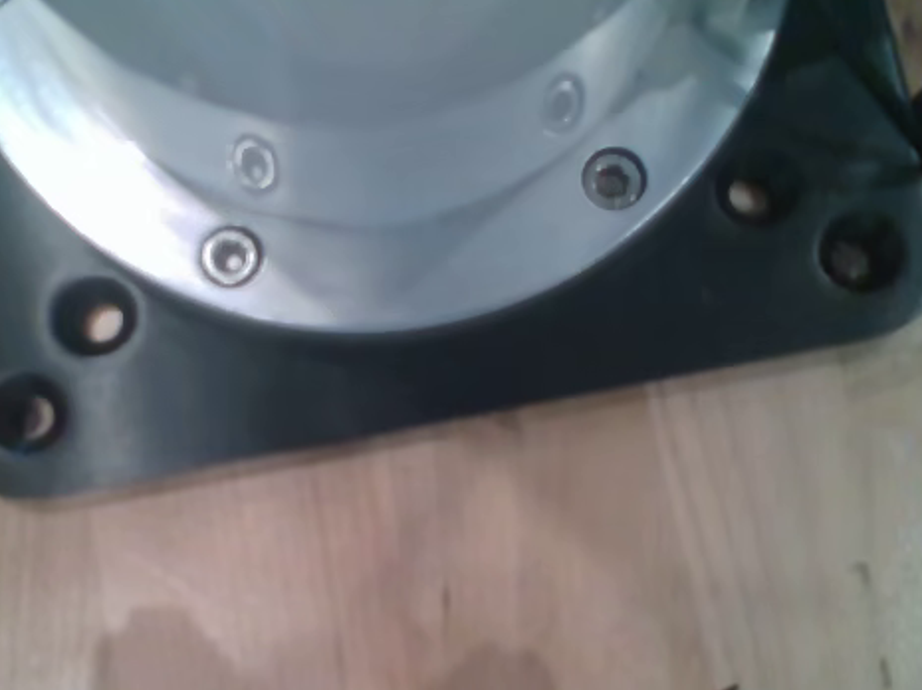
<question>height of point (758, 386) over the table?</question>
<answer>about 0.0 centimetres</answer>
